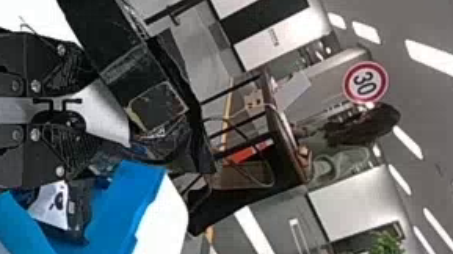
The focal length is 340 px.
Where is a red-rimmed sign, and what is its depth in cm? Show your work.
Position in the image: (348, 82)
Edges: (344, 83), (387, 83)
Span in the image = 387 - 344 = 43 px
Actual span ~ 40.7 cm
Depth = focal length * actual span / span in the image = 340 * 40.7 / 43 = 321.8 cm
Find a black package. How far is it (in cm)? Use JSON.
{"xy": [60, 207], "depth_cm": 39.6}
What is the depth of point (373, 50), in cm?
541.6
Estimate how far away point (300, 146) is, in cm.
185.3
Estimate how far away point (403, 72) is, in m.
4.643
